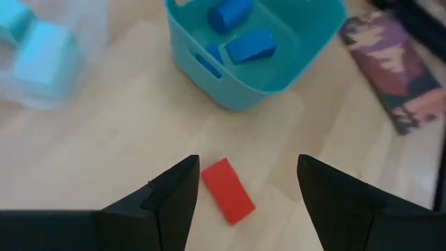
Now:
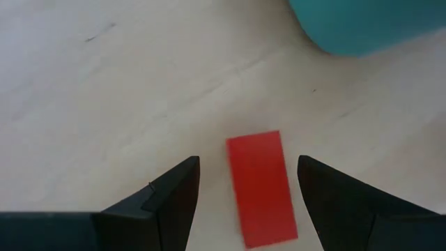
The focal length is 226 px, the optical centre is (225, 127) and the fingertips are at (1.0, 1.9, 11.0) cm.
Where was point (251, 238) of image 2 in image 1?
[231, 217]
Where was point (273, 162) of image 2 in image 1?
[230, 177]
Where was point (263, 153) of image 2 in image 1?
[224, 173]
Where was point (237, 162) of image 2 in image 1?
[211, 182]
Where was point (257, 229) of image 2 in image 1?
[232, 210]
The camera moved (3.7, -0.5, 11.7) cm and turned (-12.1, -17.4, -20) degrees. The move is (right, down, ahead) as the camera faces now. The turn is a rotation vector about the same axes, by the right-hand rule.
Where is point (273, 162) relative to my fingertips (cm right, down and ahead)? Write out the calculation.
Match in image 1: (230, 177)
Lens distortion: small
Corrected for the turn = (230, 177) rotated by (12.1, 17.4, 20) degrees = (289, 141)
Parallax in y = 141 - 162 = -21 px
Pixels from centre = 141 - 127 = 14 px
Depth = (focal length * move down - pixels from centre * move ahead) / parallax = (226 * (-0.5) - 14 * 11.7) / (-21) = (-113 - 163.8) / (-21) = -276.8 / (-21) = 13.2 cm
Right of the camera = (x - centre x) * depth / focal length = (273 - 225) * 13.2 / 226 = 2.8 cm
Down from the camera = (y - centre y) * depth / focal length = (162 - 127) * 13.2 / 226 = 2.0 cm
Offset = (right, down, depth) - fingertips = (2.8, 2.0, 13.2) - (1.0, 1.9, 11.0) = (1.8, 0.1, 2.2) cm
Would the fingertips close on that exact spot? no
